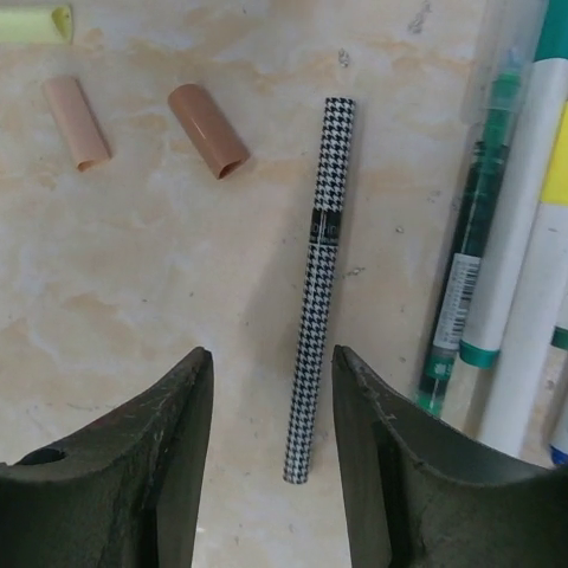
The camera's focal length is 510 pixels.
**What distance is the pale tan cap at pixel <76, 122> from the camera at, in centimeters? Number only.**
17.6

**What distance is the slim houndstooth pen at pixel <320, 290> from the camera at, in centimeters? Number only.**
16.6

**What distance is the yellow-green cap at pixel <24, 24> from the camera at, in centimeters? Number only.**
17.4

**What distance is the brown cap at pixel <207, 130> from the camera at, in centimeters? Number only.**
16.6

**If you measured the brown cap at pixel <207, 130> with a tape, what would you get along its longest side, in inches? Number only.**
1.3

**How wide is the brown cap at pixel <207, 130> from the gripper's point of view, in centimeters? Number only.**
1.3

